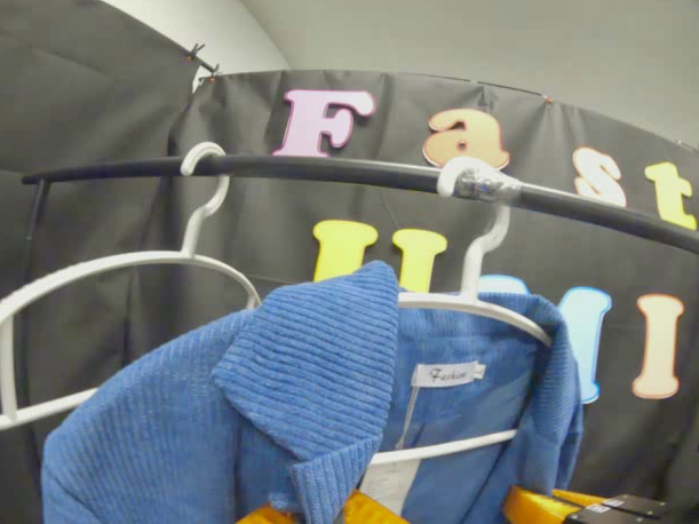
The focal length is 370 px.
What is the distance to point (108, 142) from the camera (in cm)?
83.3

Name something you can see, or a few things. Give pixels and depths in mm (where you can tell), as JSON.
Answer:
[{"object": "black rail", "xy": [318, 169], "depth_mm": 234}, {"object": "blue corduroy jacket", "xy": [169, 444], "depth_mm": 124}, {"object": "empty white hanger", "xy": [55, 307]}]

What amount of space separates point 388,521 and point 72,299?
3.146 ft

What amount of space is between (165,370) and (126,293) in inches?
37.06

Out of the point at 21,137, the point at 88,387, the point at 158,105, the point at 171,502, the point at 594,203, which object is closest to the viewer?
the point at 171,502

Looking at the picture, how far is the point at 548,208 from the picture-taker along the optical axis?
0.202 meters

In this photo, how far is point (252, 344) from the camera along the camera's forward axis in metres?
0.132

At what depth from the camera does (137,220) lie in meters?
0.946

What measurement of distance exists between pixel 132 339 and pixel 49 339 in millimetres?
246

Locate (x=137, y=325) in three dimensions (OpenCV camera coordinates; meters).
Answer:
(-0.579, 0.187, 0.867)

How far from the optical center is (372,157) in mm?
1013

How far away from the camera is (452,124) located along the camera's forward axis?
1003 mm

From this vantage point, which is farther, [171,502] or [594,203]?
[594,203]

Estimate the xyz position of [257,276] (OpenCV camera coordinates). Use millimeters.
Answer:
(-239, 40, 936)

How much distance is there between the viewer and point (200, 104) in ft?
3.625

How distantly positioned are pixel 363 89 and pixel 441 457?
46.37 inches

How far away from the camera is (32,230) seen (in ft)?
1.094

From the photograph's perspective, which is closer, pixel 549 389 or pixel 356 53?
pixel 549 389
